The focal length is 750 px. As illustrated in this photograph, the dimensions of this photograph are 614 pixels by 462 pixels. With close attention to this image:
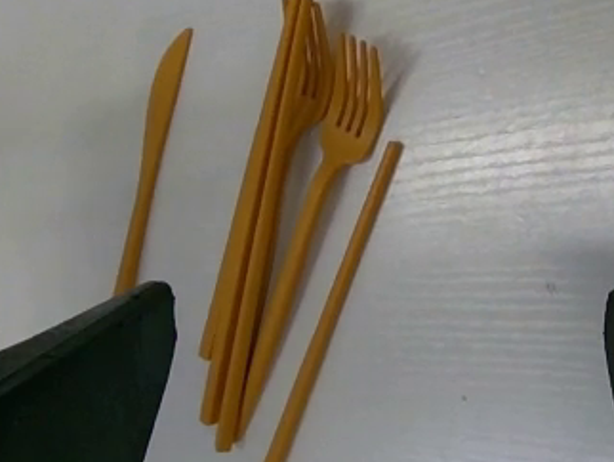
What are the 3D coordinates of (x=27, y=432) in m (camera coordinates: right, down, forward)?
(-0.035, 0.025, 0.101)

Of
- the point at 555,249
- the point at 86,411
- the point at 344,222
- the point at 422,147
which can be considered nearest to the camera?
the point at 86,411

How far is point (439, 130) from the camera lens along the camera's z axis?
0.255m

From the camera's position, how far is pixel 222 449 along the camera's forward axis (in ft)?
1.060

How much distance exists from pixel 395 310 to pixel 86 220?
0.172m

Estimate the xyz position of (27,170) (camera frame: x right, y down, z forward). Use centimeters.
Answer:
(-13.9, -3.1, 39.8)

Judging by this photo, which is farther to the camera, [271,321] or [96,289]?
[96,289]

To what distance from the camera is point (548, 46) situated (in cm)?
22.9

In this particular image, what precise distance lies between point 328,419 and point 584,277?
0.118 meters

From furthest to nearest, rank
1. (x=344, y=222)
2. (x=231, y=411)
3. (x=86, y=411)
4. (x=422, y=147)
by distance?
(x=231, y=411) > (x=344, y=222) > (x=422, y=147) > (x=86, y=411)

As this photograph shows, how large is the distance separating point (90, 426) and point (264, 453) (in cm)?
20.9

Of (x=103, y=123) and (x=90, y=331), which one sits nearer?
(x=90, y=331)

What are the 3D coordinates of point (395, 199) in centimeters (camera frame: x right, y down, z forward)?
(3.2, -1.1, 26.8)

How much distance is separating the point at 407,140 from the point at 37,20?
21.8 centimetres

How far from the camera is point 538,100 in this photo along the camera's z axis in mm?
232

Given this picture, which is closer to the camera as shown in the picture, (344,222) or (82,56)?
(344,222)

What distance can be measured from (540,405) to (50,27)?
11.35 inches

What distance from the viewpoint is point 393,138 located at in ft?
0.874

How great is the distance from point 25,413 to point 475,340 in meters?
0.180

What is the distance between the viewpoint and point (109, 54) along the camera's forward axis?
1.160ft

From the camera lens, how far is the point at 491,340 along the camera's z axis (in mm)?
250

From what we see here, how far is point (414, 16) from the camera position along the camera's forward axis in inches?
10.12

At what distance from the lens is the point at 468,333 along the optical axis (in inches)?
10.04
